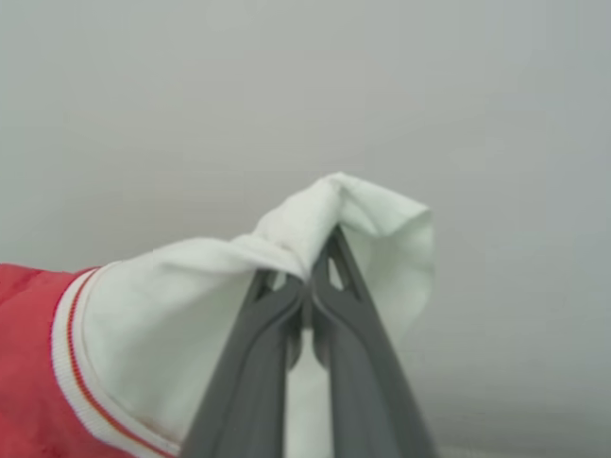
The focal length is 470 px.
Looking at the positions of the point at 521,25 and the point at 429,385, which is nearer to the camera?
the point at 521,25

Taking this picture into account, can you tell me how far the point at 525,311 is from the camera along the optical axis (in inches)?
21.50

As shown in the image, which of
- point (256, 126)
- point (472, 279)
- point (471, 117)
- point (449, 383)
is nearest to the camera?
point (471, 117)

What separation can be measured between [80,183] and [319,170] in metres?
0.31

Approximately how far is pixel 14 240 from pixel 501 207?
654mm

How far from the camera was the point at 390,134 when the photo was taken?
1.530 ft

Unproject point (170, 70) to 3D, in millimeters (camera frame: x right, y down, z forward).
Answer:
(-144, -169, 477)

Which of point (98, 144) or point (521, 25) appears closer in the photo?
point (521, 25)

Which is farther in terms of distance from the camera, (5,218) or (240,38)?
(5,218)

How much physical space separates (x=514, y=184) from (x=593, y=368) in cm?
27.9

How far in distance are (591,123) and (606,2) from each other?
0.347 feet

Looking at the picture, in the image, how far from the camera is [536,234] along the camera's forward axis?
0.49 metres

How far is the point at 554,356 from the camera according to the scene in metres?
0.57

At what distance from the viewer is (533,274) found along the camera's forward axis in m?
0.52

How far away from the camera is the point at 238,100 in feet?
1.57

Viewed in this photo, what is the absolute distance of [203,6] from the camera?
0.43 metres

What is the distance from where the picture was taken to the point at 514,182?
468mm

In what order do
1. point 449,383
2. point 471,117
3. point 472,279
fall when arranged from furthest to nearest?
point 449,383 → point 472,279 → point 471,117

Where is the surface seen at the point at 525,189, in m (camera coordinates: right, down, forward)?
(0.224, -0.041, 0.469)

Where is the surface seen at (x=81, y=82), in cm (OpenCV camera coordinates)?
(-25.3, -16.5, 50.5)

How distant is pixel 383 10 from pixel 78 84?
344 mm

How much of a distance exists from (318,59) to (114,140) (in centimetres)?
26.3

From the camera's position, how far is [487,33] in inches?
15.76
